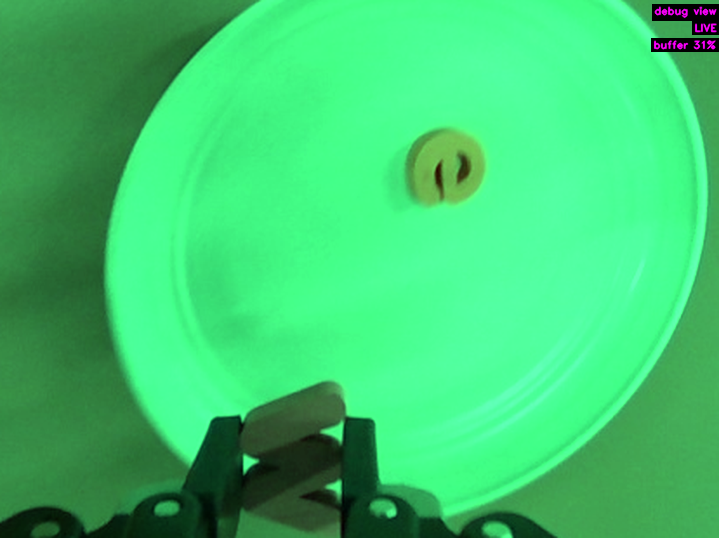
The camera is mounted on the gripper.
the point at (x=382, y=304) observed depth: 24.0 cm
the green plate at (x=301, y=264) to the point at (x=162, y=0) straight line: 9.3 cm
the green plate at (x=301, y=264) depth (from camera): 22.6 cm
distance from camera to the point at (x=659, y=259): 24.3 cm
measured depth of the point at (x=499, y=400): 26.5 cm
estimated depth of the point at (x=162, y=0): 18.7 cm
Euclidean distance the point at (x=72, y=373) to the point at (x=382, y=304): 10.9 cm
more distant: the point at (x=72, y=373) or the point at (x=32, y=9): the point at (x=72, y=373)
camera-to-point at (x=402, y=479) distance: 26.1 cm
